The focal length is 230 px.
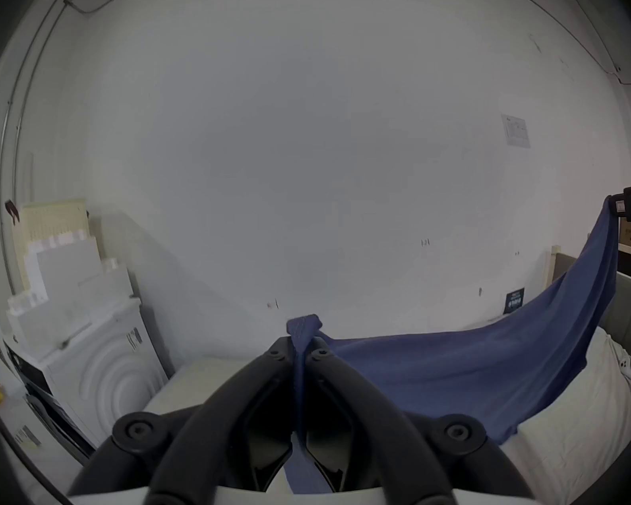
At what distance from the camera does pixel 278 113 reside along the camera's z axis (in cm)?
74.5

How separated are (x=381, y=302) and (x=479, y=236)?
1.802 ft

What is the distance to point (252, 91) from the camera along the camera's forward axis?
719 mm

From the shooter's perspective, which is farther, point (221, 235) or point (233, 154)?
point (221, 235)

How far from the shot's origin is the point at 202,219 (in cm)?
82.6

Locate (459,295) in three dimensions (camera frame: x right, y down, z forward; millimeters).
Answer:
(683, 209, 922)

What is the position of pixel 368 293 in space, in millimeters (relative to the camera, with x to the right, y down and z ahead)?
(218, 167, 902)

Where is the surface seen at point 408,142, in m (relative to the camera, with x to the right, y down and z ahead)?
(0.376, -0.429, 0.778)

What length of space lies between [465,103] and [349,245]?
2.830ft

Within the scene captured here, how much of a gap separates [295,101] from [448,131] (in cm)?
65.1

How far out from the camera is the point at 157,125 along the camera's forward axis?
0.727 m

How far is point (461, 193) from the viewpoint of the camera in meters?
0.824

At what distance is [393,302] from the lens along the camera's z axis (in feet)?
3.000

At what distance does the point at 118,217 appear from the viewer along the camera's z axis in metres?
0.808

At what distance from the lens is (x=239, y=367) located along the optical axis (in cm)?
85.3

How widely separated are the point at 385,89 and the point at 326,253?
0.712m

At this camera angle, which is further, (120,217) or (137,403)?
(120,217)

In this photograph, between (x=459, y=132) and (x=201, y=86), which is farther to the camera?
(x=459, y=132)

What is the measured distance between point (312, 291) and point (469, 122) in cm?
103.7

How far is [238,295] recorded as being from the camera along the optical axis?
0.896 meters

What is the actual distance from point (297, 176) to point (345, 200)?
199mm
